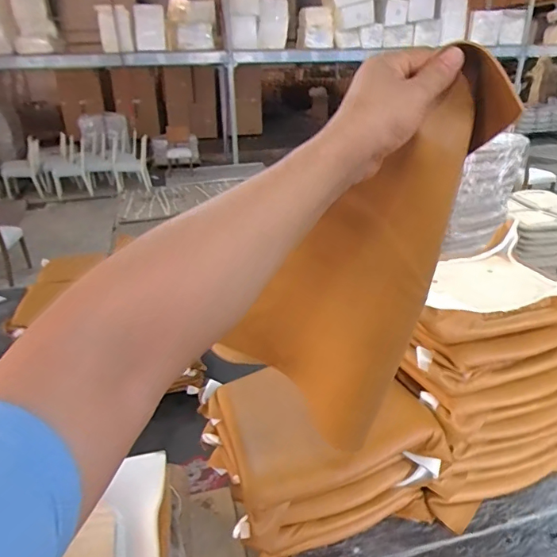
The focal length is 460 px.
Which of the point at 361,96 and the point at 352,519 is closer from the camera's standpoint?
the point at 361,96

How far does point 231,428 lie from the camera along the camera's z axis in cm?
123.1

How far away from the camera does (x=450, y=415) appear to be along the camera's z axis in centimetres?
109.5

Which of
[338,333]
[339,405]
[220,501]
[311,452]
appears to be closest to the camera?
[338,333]

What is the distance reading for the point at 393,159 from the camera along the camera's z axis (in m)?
0.432

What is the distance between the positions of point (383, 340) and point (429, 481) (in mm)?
782

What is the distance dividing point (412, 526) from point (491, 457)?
0.898 ft

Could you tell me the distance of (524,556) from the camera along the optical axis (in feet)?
3.654

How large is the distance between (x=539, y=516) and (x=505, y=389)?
15.48 inches

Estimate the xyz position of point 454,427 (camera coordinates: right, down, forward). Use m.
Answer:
(0.420, 0.356, 1.099)

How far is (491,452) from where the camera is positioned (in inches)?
46.87

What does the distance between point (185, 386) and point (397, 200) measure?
2505 millimetres

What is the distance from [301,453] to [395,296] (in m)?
0.685

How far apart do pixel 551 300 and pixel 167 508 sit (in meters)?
0.946

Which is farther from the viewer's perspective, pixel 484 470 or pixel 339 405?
pixel 484 470

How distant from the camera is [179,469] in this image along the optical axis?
3.402 ft

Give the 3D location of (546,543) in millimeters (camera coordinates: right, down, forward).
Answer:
(663, 657, 1138)

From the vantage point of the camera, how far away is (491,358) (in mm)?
1075

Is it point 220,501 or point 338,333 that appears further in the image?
point 220,501

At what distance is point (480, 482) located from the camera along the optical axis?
48.36 inches

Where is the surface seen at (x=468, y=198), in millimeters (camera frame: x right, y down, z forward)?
(1109, -465, 2682)

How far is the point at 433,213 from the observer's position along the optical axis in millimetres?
480

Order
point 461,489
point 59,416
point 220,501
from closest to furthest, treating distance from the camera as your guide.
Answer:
point 59,416 → point 461,489 → point 220,501
